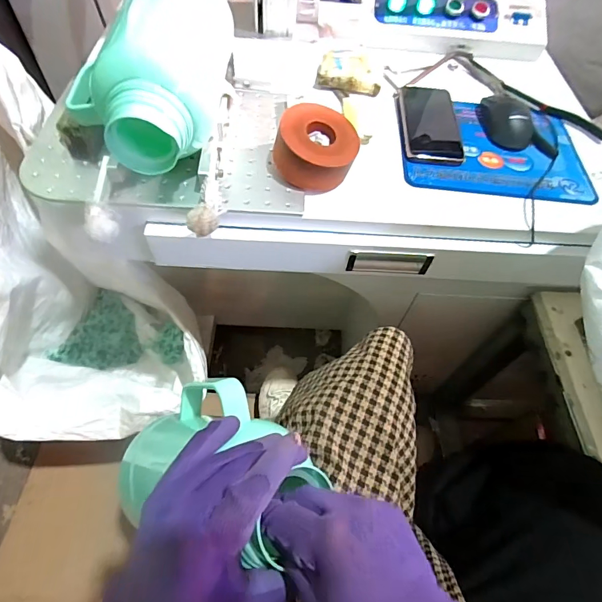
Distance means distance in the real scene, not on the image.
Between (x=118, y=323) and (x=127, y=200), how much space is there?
1.943 ft

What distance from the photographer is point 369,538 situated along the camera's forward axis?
229 mm

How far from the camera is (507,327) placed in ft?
2.170

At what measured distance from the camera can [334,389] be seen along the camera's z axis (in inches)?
17.19

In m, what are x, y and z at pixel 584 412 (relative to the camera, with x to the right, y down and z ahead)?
(0.344, 0.136, 0.484)

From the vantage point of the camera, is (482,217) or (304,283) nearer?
(482,217)

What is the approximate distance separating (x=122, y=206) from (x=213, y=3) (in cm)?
28.6

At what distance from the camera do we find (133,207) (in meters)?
0.465

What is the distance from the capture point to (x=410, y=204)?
0.505m

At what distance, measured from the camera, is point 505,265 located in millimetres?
618

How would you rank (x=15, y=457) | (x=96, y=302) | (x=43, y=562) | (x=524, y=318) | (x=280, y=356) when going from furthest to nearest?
(x=280, y=356) > (x=96, y=302) > (x=15, y=457) > (x=43, y=562) > (x=524, y=318)

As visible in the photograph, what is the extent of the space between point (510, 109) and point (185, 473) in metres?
0.625

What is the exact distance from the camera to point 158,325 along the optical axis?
2.948 ft

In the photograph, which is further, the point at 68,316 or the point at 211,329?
the point at 211,329

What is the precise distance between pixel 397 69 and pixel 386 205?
31.9 cm

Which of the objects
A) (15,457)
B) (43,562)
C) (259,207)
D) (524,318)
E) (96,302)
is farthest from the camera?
(96,302)

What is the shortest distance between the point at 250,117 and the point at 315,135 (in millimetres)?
123

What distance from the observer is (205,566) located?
23.3 centimetres

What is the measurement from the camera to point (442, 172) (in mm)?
534

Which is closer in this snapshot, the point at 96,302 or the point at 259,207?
the point at 259,207

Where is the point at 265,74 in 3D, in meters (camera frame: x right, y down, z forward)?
(-0.056, -0.356, 0.625)

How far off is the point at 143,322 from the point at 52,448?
31.2 cm

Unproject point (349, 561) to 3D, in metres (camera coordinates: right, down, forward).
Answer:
(0.027, 0.145, 0.221)
